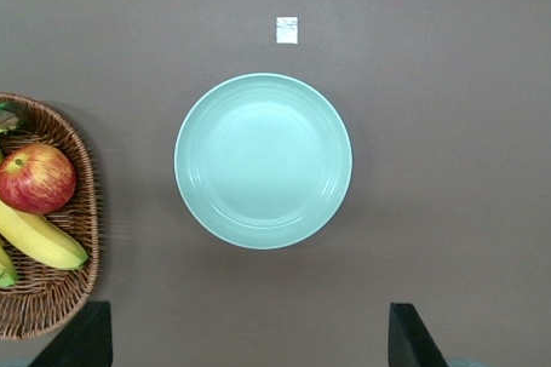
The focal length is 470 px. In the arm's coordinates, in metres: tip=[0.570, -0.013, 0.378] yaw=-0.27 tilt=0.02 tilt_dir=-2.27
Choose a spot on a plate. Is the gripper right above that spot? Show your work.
Plate: at (262, 147)
Going straight down, the gripper lands at: (274, 154)
Gap right in the image ≈ -0.014 m
Gap up in the image ≈ 0.010 m
Image right, in the arm's axes = (cos(yaw), sin(yaw)) = (cos(-0.27), sin(-0.27)) = (0.964, -0.267)
Image up, in the arm's axes = (-sin(yaw), cos(yaw)) = (0.267, 0.964)
Move = gap right * image right + gap up * image up = -0.014 * (0.964, -0.267) + 0.010 * (0.267, 0.964) = (-0.011, 0.013) m
Goal = tip + move = (0.570, -0.013) + (-0.011, 0.013) = (0.559, 0.000) m
Length of the move = sqrt((-0.011)^2 + 0.013^2) = 0.017 m
Lined up (within 0.02 m)? 0.017 < 0.02, so yes
